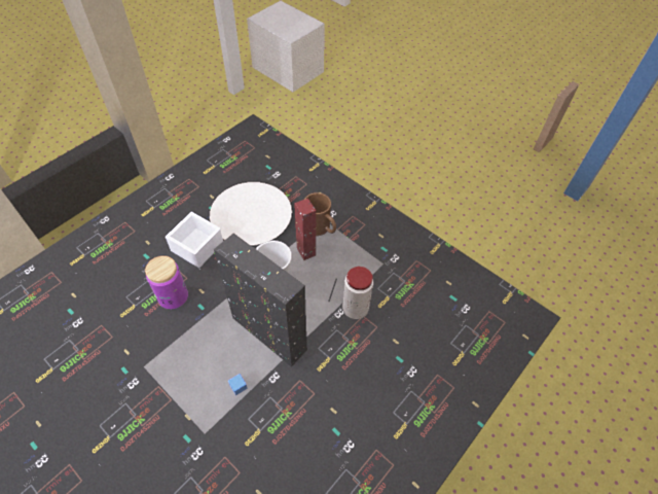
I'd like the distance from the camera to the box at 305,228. Approximately 4.2 ft.
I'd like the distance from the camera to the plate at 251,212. Approximately 4.8 ft.
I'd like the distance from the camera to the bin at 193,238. Approximately 4.6 ft.
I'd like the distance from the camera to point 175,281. Approximately 3.9 ft.
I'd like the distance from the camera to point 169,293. Approximately 4.0 ft.
